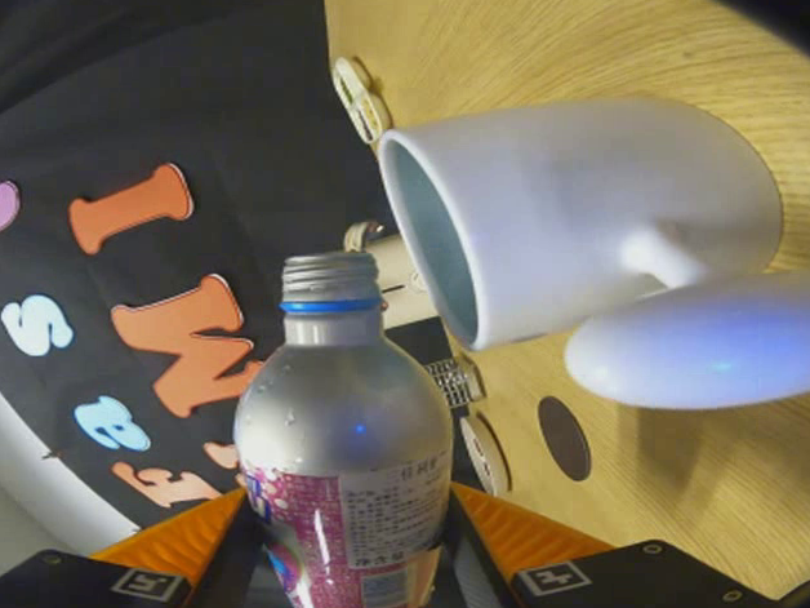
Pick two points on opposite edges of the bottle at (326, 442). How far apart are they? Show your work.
Physical span: about 5.5 cm
Edges: (235, 442), (452, 442)
Span in pixels = 452 - 235 = 217 px
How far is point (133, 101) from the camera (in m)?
0.515
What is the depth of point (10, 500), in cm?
116.3
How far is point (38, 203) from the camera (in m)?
0.603
